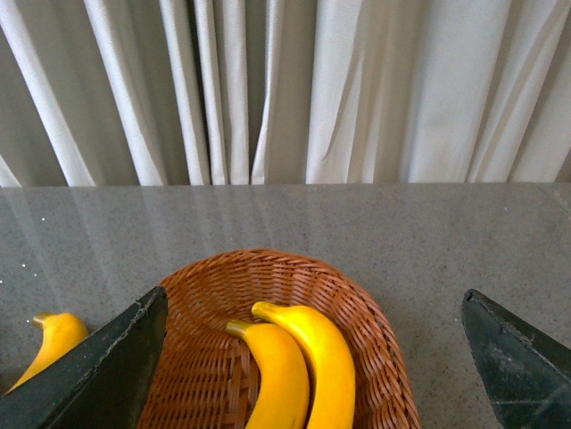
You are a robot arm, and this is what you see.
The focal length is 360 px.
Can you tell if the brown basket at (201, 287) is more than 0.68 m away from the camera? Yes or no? No.
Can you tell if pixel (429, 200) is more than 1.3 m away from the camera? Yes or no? No.
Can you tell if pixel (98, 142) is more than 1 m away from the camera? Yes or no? No.
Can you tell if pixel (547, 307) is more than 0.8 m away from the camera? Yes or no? No.
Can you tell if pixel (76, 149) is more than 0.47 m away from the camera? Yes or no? Yes.
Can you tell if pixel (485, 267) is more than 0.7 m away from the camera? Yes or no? No.
